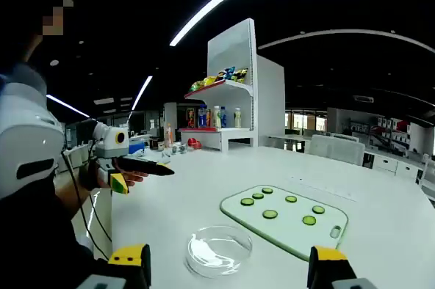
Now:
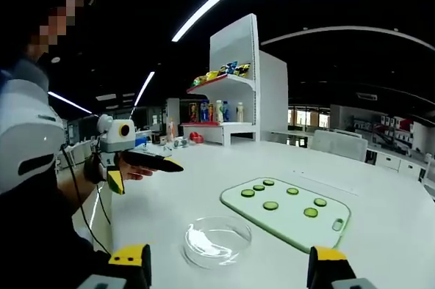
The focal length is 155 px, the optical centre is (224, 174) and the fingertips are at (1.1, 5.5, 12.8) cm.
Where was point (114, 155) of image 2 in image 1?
[111, 161]
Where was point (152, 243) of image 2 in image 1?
[152, 246]
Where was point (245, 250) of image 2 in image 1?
[246, 260]
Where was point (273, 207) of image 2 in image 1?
[272, 215]
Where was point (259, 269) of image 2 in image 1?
[260, 278]
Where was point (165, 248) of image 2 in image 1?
[168, 257]
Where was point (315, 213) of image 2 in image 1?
[313, 221]
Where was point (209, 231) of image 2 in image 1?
[211, 240]
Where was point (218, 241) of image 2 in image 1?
[220, 251]
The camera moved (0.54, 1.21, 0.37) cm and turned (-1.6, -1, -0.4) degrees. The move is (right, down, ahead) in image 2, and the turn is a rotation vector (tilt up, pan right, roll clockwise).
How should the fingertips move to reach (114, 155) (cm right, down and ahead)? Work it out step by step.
In image 1: (111, 161)
Lens distortion: too large to triangulate
Estimated depth ~ 24.0 cm
Right of the camera ~ -21.0 cm
Down from the camera ~ -3.5 cm
Offset = (right, down, depth) - fingertips = (-21.0, -3.5, 24.0) - (1.1, 5.5, 12.8) = (-22.1, -9.0, 11.2) cm
Would the fingertips close on that exact spot? no
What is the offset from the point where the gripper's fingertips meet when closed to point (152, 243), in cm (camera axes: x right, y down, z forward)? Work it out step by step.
In image 1: (152, 246)
Lens distortion: too large to triangulate
Estimated depth ~ 22.0 cm
Right of the camera ~ -12.0 cm
Down from the camera ~ 11.7 cm
Offset = (right, down, depth) - fingertips = (-12.0, 11.7, 22.0) - (1.1, 5.5, 12.8) = (-13.1, 6.2, 9.2) cm
Would the fingertips close on that exact spot? no
